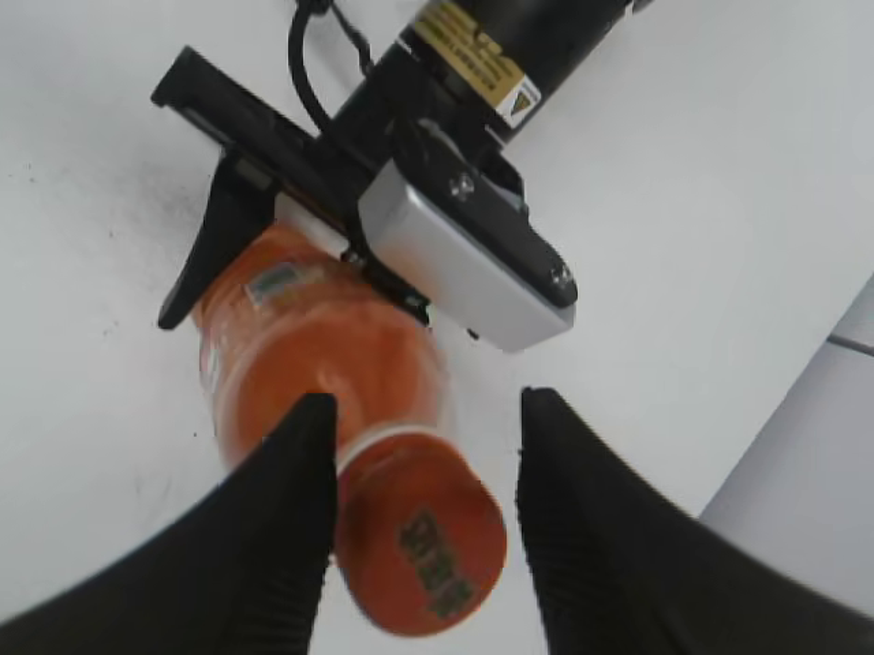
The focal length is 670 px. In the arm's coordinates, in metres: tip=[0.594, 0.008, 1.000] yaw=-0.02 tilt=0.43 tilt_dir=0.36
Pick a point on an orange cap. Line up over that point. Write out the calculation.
Orange cap: pixel (419, 528)
Spot straight below the gripper: (433, 443)
Error right in the image ≈ -0.008 m
Error up in the image ≈ -0.007 m
Image right, in the arm's axes = (cos(yaw), sin(yaw)) = (cos(-0.02), sin(-0.02)) = (1.000, -0.020)
Image up, in the arm's axes = (-sin(yaw), cos(yaw)) = (0.020, 1.000)
Move = error right × image right + error up × image up = -0.008 × (1.000, -0.020) + (-0.007) × (0.020, 1.000) = (-0.008, -0.007) m
Target = tip + move = (0.594, 0.008) + (-0.008, -0.007) = (0.586, 0.001) m
Distance to move = √((-0.008)² + (-0.007)²) = 0.011 m
Lined up before moving (within 0.02 m)? 0.011 < 0.02, so yes
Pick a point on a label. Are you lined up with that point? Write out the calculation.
Label: pixel (444, 26)
Spot straight below the gripper: (433, 443)
Error right in the image ≈ 0.055 m
Error up in the image ≈ 0.085 m
Image right, in the arm's axes = (cos(yaw), sin(yaw)) = (cos(-0.02), sin(-0.02)) = (1.000, -0.020)
Image up, in the arm's axes = (-sin(yaw), cos(yaw)) = (0.020, 1.000)
Move = error right × image right + error up × image up = 0.055 × (1.000, -0.020) + 0.085 × (0.020, 1.000) = (0.057, 0.084) m
Target = tip + move = (0.594, 0.008) + (0.057, 0.084) = (0.651, 0.092) m
Distance to move = √(0.057² + 0.084²) = 0.102 m
Lined up (within 0.02 m)? 0.102 ≥ 0.02, so no
